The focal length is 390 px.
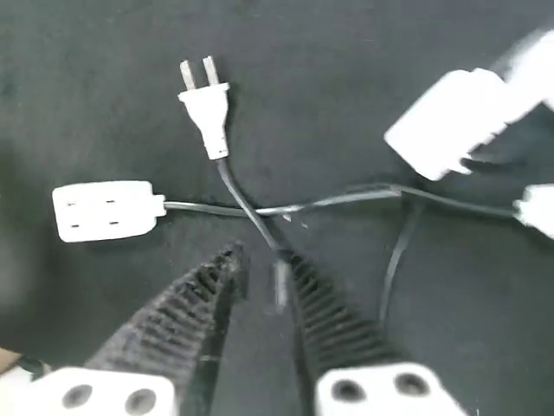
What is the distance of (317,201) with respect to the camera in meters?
0.226

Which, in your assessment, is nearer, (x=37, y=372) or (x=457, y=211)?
(x=457, y=211)

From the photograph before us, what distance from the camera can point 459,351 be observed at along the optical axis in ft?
0.778

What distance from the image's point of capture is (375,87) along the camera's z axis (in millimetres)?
214

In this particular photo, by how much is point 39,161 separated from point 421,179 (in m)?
0.219

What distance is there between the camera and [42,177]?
0.230m

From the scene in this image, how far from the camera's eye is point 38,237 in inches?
9.29

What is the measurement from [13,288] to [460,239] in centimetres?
26.9

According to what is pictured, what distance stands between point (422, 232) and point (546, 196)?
0.214ft

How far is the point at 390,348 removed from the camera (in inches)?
3.46

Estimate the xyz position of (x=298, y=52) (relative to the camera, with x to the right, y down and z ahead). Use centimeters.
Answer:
(1.4, -8.1, 21.3)

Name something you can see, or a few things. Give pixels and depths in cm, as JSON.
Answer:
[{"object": "white two-prong plug", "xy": [204, 108], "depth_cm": 21.6}, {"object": "white outlet socket", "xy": [104, 211], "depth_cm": 22.0}, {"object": "white block", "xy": [451, 122], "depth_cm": 20.1}]

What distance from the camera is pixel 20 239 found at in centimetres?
23.7

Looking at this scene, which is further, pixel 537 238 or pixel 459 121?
pixel 537 238

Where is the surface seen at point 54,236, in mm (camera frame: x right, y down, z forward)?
(-129, 20, 236)

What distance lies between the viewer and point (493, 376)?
239mm

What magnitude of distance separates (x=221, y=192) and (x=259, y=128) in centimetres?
4.3
